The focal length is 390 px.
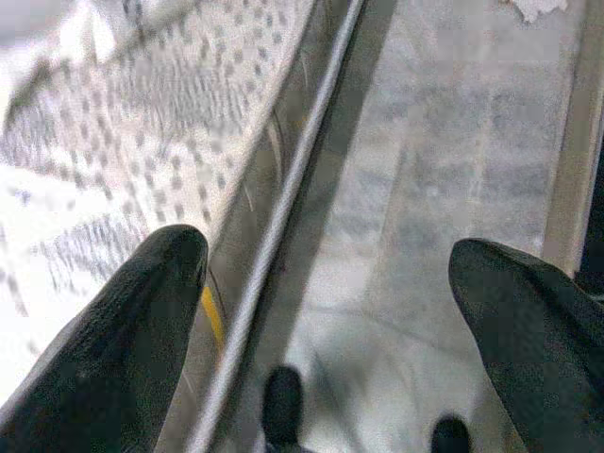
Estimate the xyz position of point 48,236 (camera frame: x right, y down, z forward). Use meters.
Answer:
(-0.206, 0.009, 0.307)

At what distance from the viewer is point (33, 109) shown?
0.34m

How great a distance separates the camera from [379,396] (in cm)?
66.4

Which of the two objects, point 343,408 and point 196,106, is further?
point 343,408

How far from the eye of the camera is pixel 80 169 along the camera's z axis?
325 mm

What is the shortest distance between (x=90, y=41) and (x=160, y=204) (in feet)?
0.54

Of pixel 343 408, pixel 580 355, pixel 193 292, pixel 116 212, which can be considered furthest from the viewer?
pixel 343 408

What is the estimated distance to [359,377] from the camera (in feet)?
2.21

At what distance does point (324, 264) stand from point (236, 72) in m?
0.40

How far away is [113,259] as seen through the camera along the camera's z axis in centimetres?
30.3

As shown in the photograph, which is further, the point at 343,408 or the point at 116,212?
the point at 343,408

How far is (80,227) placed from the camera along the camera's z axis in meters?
0.31

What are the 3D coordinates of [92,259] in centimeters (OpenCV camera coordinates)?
(-16.8, 2.6, 30.2)

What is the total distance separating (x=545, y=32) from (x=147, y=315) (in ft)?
3.62

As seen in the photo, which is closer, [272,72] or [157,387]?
[157,387]

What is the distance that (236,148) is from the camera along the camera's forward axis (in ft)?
1.15

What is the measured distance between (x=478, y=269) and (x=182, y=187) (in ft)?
0.92

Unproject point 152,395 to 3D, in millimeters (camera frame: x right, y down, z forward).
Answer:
(-28, 31, 71)

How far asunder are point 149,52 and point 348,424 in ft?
2.04

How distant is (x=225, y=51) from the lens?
0.36 m

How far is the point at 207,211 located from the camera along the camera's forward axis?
332 mm

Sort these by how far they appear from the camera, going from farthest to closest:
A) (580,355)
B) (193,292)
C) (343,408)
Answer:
1. (343,408)
2. (193,292)
3. (580,355)

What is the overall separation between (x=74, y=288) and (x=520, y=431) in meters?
0.31
